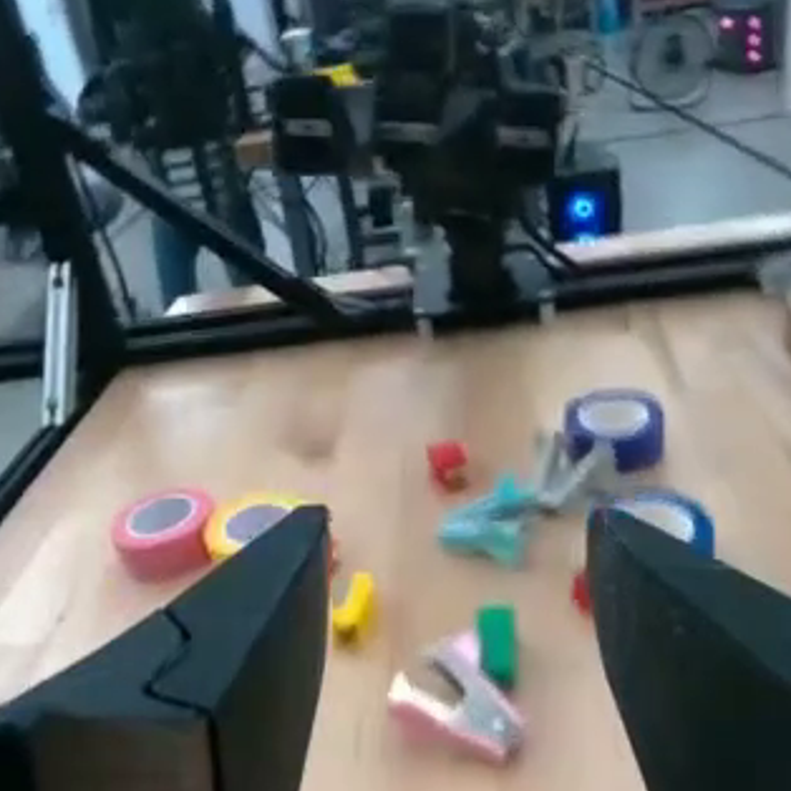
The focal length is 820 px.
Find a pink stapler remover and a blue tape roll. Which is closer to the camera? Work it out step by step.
Pink stapler remover: at (479, 721), depth: about 34.0 cm
Blue tape roll: at (613, 416), depth: about 51.0 cm
Depths: 34.0 < 51.0
Answer: pink stapler remover
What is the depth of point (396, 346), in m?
0.72
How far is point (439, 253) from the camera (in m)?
0.85
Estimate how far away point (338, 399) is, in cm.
64.7
